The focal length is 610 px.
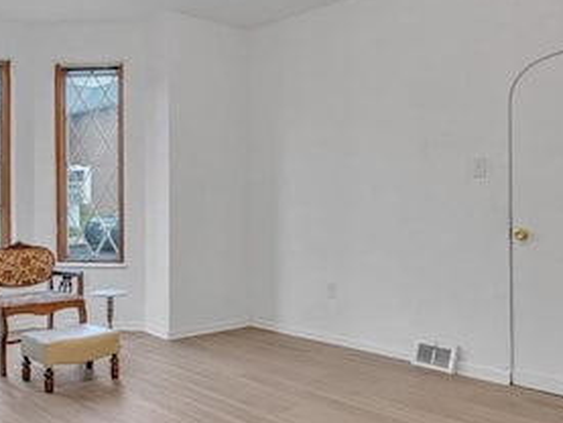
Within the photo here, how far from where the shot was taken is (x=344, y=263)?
5.11 meters

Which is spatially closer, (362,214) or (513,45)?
(513,45)

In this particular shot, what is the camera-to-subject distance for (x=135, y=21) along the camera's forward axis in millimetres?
5394

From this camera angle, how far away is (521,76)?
4.17 metres

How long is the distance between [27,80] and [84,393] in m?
3.05

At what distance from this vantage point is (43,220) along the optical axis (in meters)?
5.30

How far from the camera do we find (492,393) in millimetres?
4026

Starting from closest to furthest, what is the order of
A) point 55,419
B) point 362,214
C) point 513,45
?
point 55,419 → point 513,45 → point 362,214

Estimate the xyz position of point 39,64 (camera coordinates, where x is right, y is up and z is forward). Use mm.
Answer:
(-2222, 1353, 5326)

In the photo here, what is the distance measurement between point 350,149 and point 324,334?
1.55 m

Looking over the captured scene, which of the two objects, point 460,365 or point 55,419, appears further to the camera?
point 460,365

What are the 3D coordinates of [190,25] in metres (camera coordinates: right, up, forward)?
(-0.83, 1.64, 5.34)

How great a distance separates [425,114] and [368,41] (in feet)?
2.58

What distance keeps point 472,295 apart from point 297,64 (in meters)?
2.42

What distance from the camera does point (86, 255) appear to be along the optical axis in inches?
216

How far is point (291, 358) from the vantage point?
466 cm

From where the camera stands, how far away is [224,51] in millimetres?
5646

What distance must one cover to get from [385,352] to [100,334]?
7.18 ft

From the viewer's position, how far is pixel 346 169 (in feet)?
16.8

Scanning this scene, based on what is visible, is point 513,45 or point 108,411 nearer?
point 108,411

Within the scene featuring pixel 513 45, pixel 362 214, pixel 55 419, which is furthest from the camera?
pixel 362 214

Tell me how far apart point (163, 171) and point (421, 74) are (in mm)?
2192

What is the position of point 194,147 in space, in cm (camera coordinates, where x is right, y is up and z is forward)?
(-80, 57, 538)
